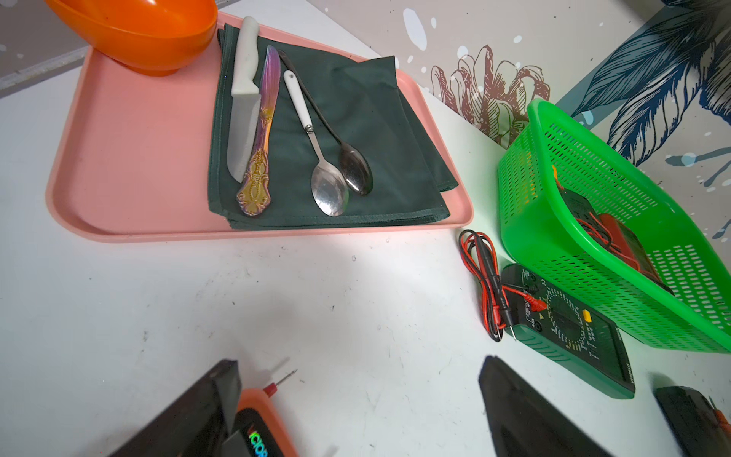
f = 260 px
**Question:** Work out how far the gripper fingertips are from the green multimeter. In centimeters, please. Digits only.
**Answer:** 29.5

